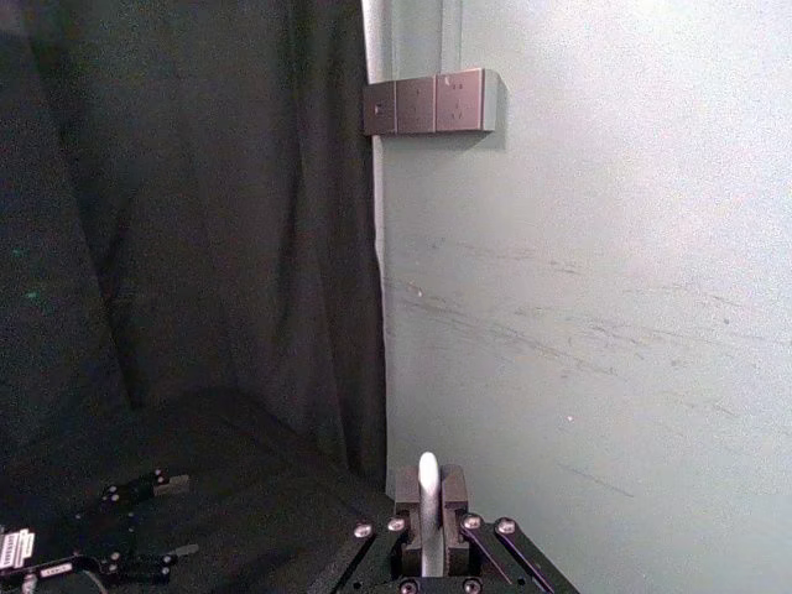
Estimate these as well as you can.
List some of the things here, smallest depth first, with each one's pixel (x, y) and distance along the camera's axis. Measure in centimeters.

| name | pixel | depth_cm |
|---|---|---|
| wall power socket | [465, 100] | 72.3 |
| black curtain | [187, 197] | 80.9 |

